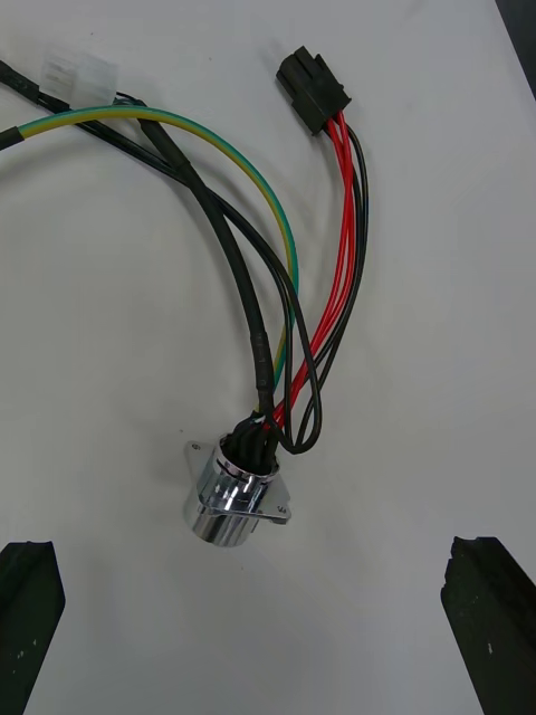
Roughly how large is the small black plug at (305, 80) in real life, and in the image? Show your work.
True size ≈ 2.5 cm
Opposite edges: (288, 57), (332, 117)
Size in the image = √((332 - 288)² + (117 - 57)²) = 74 px
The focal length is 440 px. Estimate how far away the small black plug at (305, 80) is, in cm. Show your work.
Distance = focal length · true size / size in the image = 440 · 2.5 / 74 = 14.9 cm
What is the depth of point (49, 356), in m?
0.141
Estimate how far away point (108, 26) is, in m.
0.138
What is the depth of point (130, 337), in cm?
14.7
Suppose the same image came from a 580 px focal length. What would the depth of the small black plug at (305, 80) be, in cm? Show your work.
Distance = focal length · true size / size in the image = 580 · 2.5 / 74 = 19.6 cm
